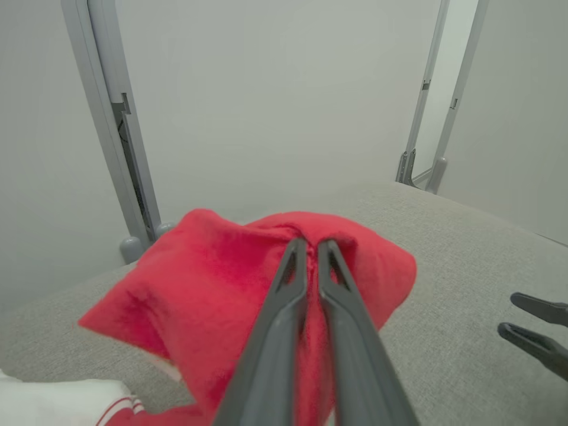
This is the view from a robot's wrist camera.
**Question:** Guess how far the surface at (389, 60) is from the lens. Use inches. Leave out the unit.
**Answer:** 34.3

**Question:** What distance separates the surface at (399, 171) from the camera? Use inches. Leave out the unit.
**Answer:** 46.2

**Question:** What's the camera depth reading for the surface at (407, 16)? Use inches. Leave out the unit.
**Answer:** 33.0

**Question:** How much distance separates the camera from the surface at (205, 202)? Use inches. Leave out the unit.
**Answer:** 26.8

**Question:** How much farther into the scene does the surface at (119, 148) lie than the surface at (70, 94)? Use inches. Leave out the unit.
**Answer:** 3.0

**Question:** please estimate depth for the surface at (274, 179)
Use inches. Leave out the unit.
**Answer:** 30.7

